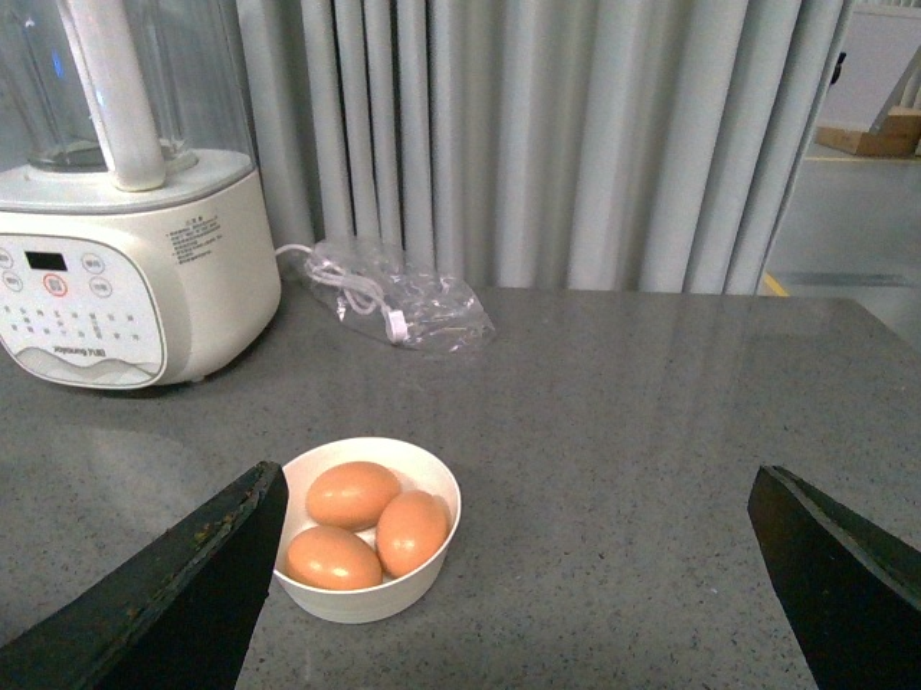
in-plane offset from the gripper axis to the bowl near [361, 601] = 5.9 cm to the left and 18.7 cm down
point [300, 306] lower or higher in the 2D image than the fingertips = higher
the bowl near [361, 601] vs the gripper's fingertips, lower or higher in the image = lower
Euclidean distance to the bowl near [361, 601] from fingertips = 22.7 cm
